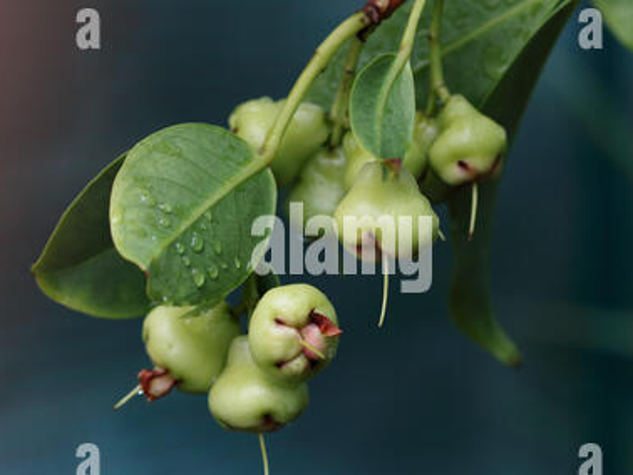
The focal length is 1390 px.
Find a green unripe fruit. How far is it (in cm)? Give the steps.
Location: (385, 214)
Edge pixels: (342, 201), (437, 231)
Span in pixels = sqrt((437 - 342)^2 + (231 - 201)^2) = 100 px
Actual span ≈ 2.8 cm
Distance = focal length * actual span / span in pixels = 1390 * 2.8 / 100 = 38.9 cm
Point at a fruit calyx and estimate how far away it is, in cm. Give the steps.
Location: (312, 337)
Edge pixels: (277, 367), (329, 318)
Span in pixels = sqrt((329 - 277)^2 + (367 - 318)^2) = 71 px
Actual span ≈ 2.0 cm
Distance = focal length * actual span / span in pixels = 1390 * 2.0 / 71 = 39.2 cm
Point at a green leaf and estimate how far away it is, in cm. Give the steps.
Location: (190, 213)
Edge pixels: (188, 303), (193, 124)
Span in pixels = sqrt((193 - 188)^2 + (303 - 124)^2) = 179 px
Actual span ≈ 5.0 cm
Distance = focal length * actual span / span in pixels = 1390 * 5.0 / 179 = 38.8 cm
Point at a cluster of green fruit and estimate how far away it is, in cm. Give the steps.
Location: (367, 176)
Edge pixels: (230, 126), (498, 173)
Span in pixels = sqrt((498 - 230)^2 + (173 - 126)^2) = 272 px
Actual span ≈ 8.3 cm
Distance = focal length * actual span / span in pixels = 1390 * 8.3 / 272 = 42.4 cm
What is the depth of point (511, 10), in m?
0.48
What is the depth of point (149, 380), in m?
0.42
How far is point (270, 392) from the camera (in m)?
0.41
